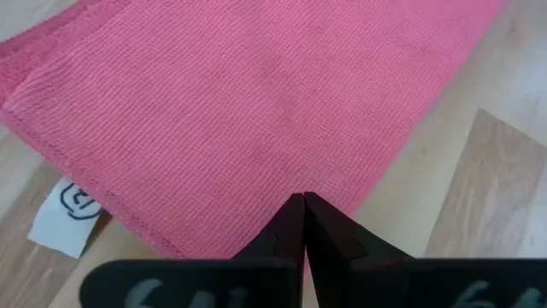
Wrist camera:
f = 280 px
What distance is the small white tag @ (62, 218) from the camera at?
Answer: 11.1cm
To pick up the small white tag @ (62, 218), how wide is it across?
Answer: 2.3cm
